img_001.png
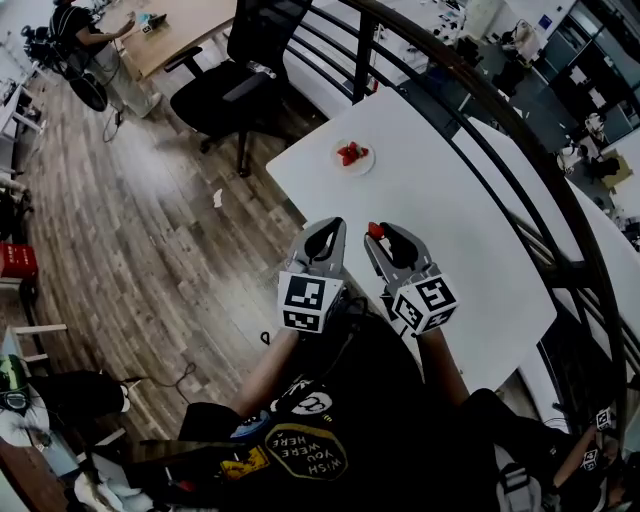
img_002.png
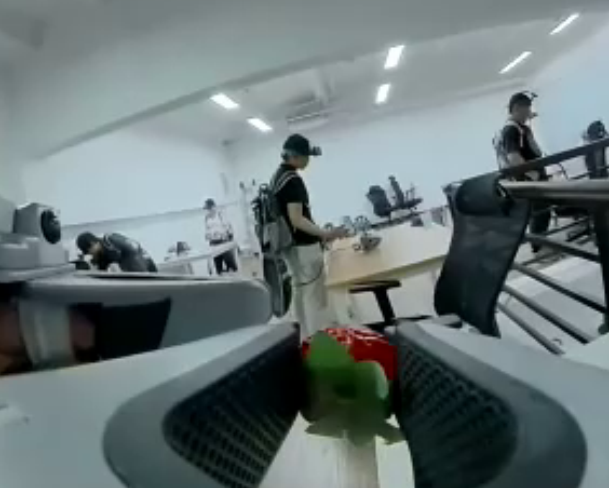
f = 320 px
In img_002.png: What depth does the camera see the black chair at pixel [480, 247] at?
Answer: 3.9 ft
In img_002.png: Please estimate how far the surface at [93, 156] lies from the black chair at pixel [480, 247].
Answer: 13.2 ft
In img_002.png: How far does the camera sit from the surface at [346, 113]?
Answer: 15.4 ft
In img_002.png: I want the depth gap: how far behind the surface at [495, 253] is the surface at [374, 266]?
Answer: 1.8 ft
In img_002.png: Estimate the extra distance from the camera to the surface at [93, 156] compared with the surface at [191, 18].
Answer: 4.6 ft
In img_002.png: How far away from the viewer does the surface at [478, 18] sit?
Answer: 5.9 ft
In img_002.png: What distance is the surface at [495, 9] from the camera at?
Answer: 5.7 ft
